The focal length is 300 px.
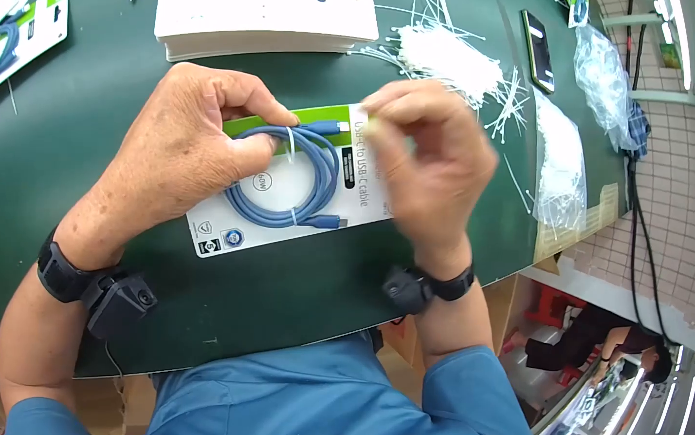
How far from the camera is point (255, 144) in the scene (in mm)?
175

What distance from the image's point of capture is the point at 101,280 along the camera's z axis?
142mm

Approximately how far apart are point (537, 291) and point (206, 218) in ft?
7.46

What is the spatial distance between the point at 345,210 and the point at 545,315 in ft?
7.08

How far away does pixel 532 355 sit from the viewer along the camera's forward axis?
1.74 meters

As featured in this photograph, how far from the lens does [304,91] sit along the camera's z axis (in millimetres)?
275

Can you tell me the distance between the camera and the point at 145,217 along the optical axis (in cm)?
13.5

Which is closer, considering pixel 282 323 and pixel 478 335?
pixel 282 323

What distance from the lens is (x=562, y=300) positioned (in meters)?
1.59

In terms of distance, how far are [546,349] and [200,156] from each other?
2.58 m

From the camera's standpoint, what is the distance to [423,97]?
0.16m

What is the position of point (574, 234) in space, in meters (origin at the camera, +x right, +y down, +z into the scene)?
(0.536, 0.027, 0.551)

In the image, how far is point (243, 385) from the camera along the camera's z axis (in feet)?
0.77

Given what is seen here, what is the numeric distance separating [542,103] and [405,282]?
433mm

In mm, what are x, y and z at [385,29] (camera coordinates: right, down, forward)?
(52, -219, 298)

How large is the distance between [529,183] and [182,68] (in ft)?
1.61

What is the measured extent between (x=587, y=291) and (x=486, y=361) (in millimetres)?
1266

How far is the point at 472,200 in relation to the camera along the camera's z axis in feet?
0.65

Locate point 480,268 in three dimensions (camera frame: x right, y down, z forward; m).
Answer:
(0.196, 0.071, 0.402)
